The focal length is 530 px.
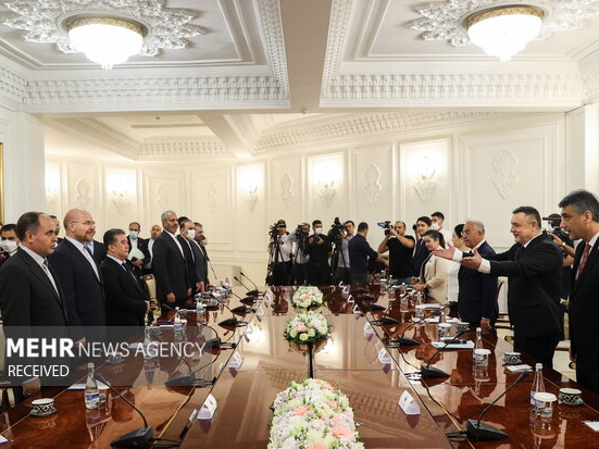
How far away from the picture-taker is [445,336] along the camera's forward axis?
3.25m

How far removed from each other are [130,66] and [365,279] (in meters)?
4.05

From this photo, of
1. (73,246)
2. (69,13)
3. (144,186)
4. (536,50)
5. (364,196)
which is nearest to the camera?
(73,246)

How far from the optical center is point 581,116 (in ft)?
20.7

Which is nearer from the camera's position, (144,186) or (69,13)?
(69,13)

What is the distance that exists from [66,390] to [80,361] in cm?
70

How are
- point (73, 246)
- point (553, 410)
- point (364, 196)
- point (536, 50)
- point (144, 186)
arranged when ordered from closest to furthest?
point (553, 410) < point (73, 246) < point (536, 50) < point (364, 196) < point (144, 186)

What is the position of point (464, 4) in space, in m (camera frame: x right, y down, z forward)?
(1.34, -1.78, 4.32)

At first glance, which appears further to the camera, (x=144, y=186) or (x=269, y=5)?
(x=144, y=186)

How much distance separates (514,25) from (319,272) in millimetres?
4774

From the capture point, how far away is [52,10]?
433cm

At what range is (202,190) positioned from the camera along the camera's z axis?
11.9m

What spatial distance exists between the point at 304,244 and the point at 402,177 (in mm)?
1928

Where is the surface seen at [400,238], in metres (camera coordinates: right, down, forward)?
(1.25, 0.17, 6.59)

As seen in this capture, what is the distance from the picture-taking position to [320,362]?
2706mm

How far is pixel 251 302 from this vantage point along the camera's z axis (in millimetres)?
5101

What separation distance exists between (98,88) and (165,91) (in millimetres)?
786

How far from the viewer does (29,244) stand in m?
2.94

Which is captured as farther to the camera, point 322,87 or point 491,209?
point 491,209

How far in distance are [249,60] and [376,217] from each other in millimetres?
4017

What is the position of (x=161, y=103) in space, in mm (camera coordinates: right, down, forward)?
(-1598, -1397, 6217)

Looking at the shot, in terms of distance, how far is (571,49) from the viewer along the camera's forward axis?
567 cm

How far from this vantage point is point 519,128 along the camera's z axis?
7271mm
